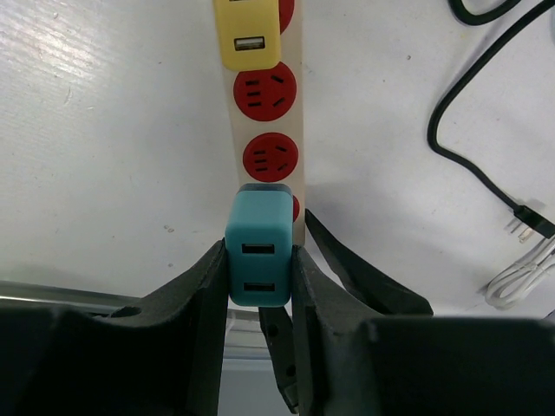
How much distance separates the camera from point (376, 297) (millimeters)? 205 millimetres
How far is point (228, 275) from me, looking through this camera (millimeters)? 118 millimetres
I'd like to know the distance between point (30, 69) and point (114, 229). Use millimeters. 119 millimetres
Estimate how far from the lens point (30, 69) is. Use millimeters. 186 millimetres
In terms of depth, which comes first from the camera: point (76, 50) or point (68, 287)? point (76, 50)
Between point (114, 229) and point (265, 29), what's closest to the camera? point (265, 29)
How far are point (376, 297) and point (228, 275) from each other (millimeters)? 120 millimetres
